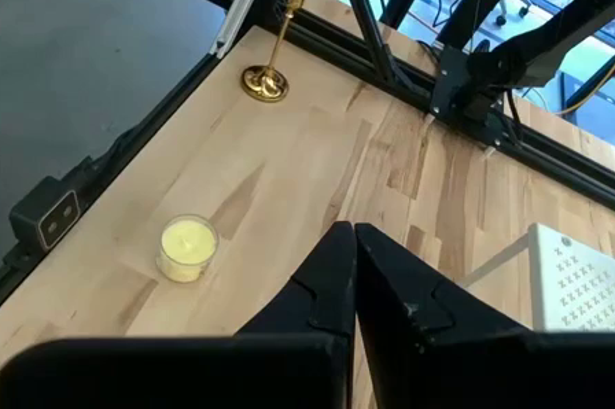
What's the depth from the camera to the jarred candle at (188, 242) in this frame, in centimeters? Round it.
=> Approx. 40 centimeters
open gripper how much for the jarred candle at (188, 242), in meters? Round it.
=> Approx. 0.05 meters
